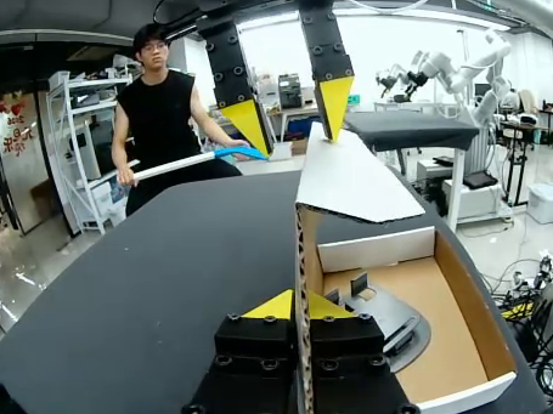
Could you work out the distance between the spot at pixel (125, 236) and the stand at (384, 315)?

~51 centimeters

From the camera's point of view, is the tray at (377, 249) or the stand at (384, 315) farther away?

the tray

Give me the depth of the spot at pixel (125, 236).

~48 centimeters

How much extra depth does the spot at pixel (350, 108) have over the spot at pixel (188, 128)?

~280 centimeters

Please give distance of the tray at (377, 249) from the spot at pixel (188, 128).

~121 centimeters

